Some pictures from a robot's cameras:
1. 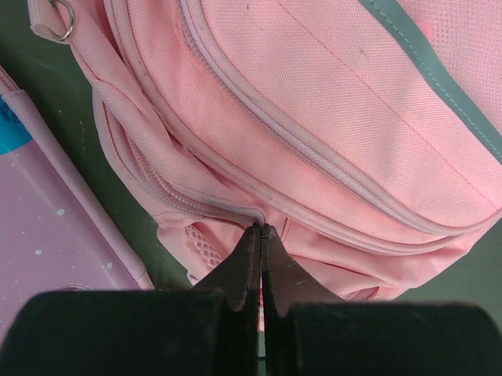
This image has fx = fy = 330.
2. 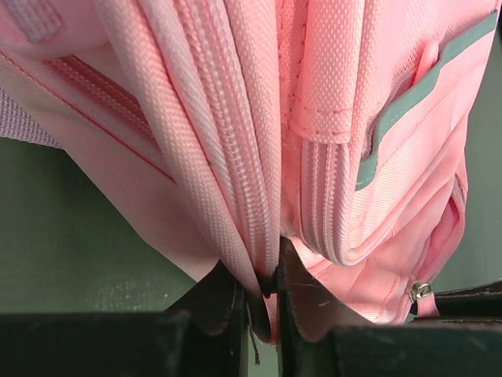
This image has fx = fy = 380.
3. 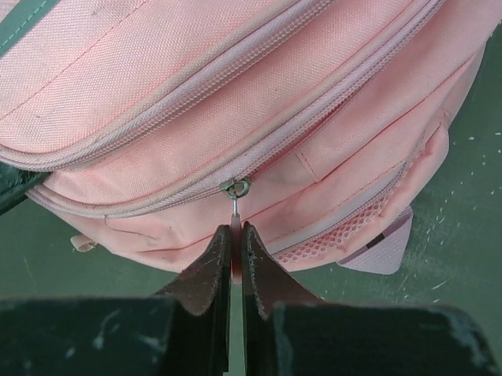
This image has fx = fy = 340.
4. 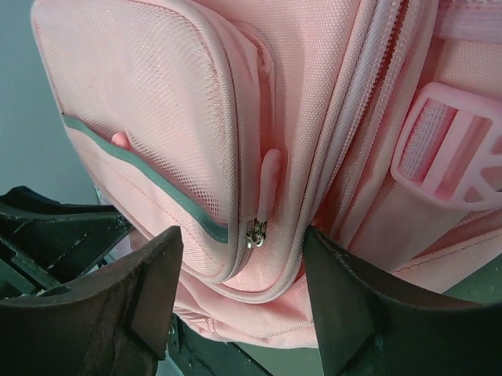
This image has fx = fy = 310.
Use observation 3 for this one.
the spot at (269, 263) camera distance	10.0 centimetres
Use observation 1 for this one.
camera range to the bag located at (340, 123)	14.2 centimetres
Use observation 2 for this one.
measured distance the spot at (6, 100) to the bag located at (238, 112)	9.2 centimetres
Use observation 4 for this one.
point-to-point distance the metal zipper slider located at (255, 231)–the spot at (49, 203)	24.1 centimetres
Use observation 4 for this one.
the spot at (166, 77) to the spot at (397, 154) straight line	9.3 centimetres
